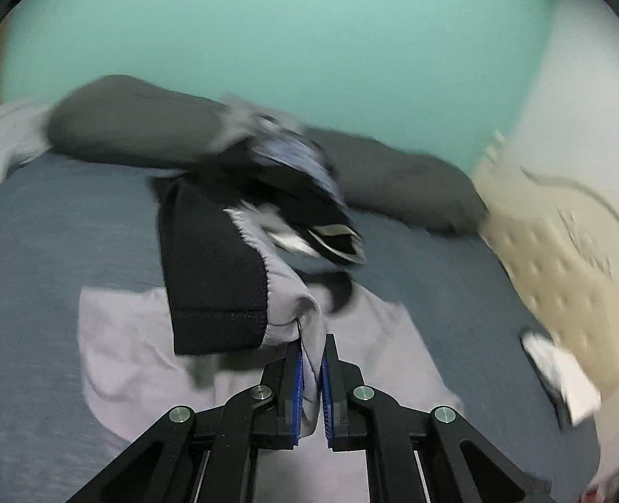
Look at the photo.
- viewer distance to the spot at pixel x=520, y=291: 87 cm
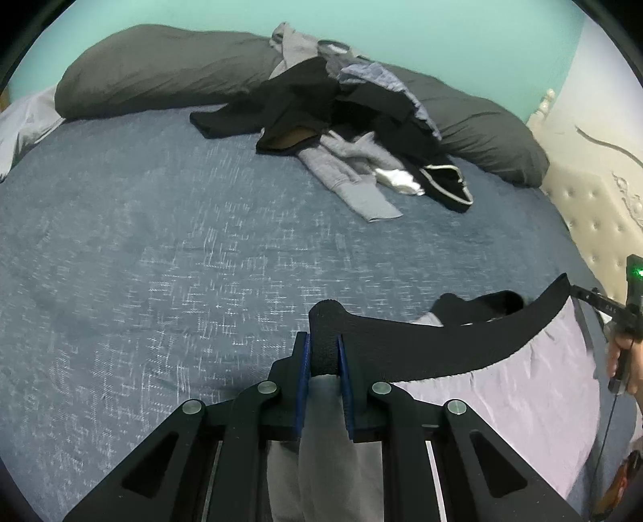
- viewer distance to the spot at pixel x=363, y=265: 27 cm
